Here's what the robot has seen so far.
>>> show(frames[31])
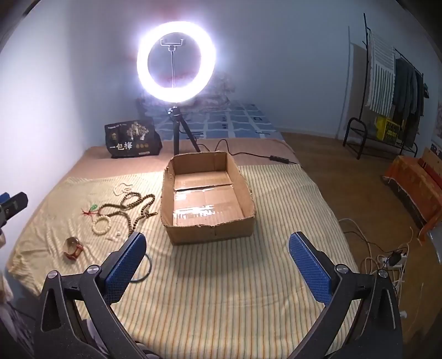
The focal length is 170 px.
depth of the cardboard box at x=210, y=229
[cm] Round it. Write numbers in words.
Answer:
twenty-eight centimetres
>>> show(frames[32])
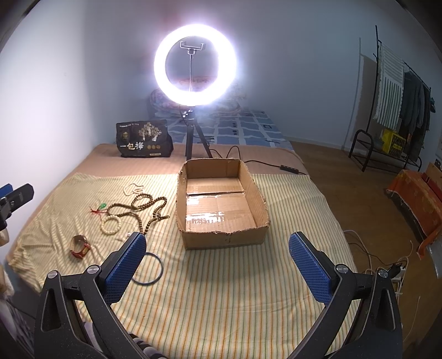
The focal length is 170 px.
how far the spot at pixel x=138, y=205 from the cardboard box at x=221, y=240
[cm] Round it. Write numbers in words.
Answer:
twenty-four centimetres
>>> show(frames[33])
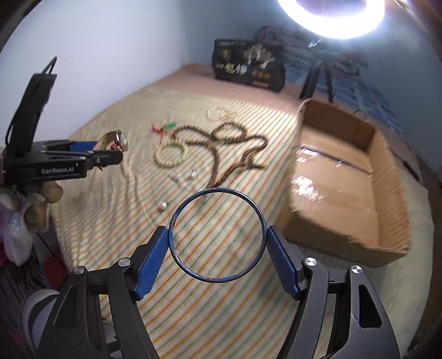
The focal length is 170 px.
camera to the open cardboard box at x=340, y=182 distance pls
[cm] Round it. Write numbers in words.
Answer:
twenty-one centimetres
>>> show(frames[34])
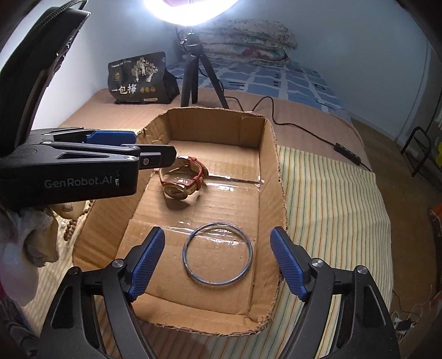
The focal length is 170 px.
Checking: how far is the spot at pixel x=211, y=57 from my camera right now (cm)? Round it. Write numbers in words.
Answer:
eighty-seven centimetres
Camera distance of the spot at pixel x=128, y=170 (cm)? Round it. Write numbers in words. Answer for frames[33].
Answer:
twenty-six centimetres
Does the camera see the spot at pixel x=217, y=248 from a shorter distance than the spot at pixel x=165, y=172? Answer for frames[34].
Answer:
yes
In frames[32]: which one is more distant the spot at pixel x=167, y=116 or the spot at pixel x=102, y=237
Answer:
the spot at pixel x=167, y=116
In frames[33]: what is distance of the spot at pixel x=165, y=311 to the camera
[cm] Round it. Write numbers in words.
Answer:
thirteen centimetres
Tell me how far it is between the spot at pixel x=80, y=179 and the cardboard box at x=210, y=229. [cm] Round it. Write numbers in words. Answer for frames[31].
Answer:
fifty-six centimetres
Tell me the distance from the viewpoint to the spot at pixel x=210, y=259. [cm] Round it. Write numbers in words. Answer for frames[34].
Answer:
sixteen centimetres
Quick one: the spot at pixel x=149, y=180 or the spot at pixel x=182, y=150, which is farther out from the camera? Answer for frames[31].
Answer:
the spot at pixel x=182, y=150
